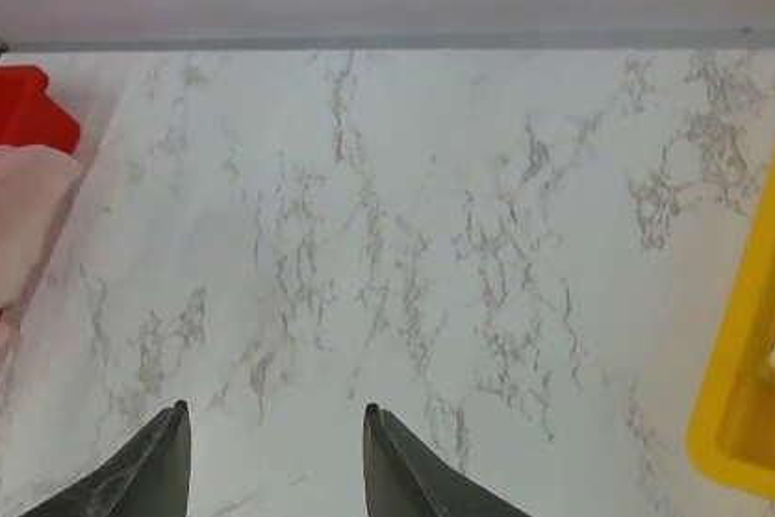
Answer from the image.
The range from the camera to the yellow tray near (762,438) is 353mm.
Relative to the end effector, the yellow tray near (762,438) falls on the right.
